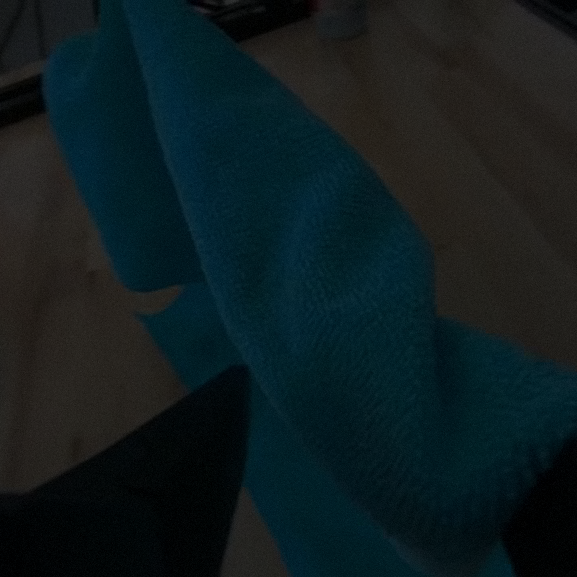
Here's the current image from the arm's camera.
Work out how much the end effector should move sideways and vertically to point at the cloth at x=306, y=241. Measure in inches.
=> 0.4 inches to the left, 1.2 inches up
